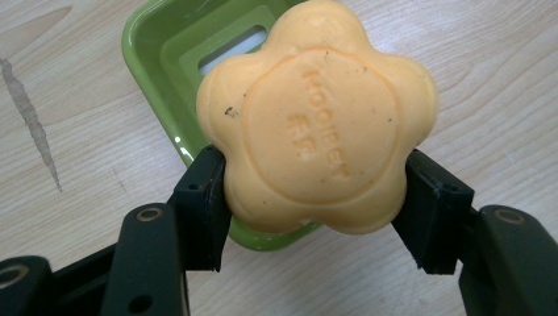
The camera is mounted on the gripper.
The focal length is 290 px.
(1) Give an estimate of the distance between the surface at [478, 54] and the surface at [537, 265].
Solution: Approximately 145 millimetres.
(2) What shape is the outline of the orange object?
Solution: A five-petalled flower
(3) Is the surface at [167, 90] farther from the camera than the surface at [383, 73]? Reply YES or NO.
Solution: YES.
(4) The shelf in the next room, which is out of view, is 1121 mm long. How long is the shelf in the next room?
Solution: 1121 mm
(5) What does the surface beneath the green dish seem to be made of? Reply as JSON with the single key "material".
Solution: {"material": "wood"}
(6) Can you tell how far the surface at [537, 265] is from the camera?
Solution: Approximately 53 millimetres.
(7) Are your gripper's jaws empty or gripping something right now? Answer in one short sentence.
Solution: Your jaws are gripping an orange object.
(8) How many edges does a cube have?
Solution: Twelve edges
